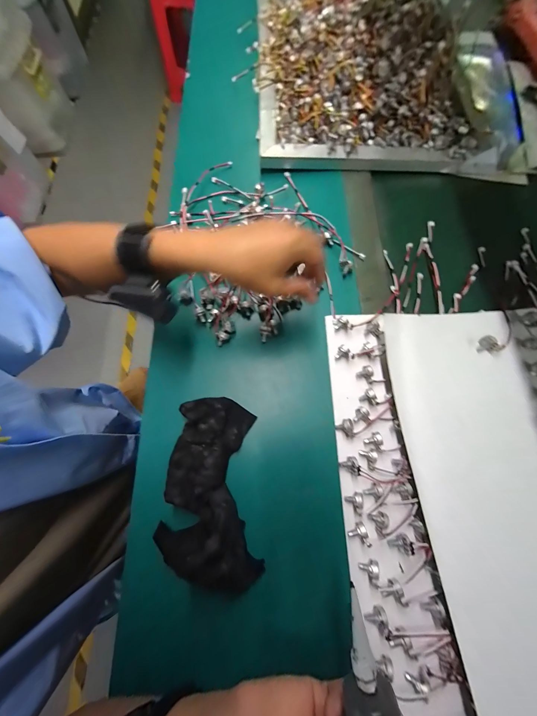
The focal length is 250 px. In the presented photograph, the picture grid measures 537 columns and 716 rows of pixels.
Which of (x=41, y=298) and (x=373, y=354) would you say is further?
(x=373, y=354)

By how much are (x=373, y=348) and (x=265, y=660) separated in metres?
0.333

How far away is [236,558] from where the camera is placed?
0.831ft

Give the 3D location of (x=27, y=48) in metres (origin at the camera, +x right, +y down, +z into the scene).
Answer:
(-1.080, -1.389, 1.115)

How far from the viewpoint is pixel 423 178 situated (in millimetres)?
437

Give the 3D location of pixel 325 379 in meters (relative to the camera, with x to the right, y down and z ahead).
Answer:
(0.101, 0.037, 0.441)

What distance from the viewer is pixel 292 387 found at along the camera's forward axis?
0.452 m

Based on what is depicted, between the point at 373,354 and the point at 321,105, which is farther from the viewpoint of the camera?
the point at 321,105

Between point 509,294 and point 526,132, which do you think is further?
point 526,132

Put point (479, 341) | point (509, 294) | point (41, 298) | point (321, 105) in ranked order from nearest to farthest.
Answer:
point (41, 298) → point (479, 341) → point (509, 294) → point (321, 105)

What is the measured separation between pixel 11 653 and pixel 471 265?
68.0cm

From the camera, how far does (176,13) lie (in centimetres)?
124.5

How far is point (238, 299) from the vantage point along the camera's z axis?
1.188 ft

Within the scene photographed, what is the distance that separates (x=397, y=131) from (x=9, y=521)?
2.355 ft

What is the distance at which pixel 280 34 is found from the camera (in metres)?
0.484

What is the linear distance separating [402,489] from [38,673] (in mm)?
389

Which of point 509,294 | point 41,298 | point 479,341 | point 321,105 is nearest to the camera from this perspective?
point 41,298

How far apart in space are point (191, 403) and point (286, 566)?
0.722 ft

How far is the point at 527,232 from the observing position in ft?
1.343

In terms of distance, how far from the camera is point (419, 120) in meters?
0.417

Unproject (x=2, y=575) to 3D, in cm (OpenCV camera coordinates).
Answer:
(-22.0, 18.0, 20.5)

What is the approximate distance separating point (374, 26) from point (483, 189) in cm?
34.0

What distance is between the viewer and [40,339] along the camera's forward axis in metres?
0.229
